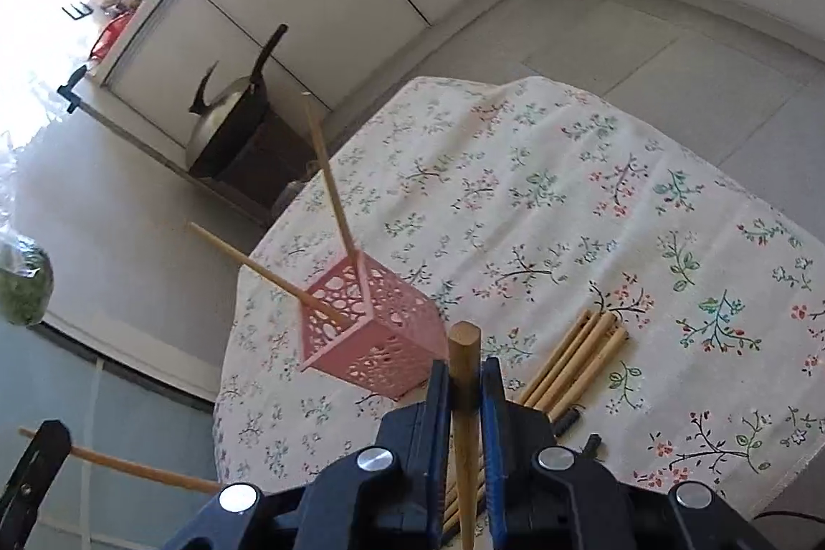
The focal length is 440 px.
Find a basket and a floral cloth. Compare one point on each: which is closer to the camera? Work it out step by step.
Basket: pixel (387, 353), depth ≈ 31.9 cm
Floral cloth: pixel (527, 204), depth ≈ 39.2 cm
Depths: 31.9 < 39.2
Closer to the camera: basket
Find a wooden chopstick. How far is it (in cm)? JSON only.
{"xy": [152, 473], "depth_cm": 16.0}
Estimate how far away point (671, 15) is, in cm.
79.3
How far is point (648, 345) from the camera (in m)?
0.27
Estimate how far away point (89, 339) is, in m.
0.44
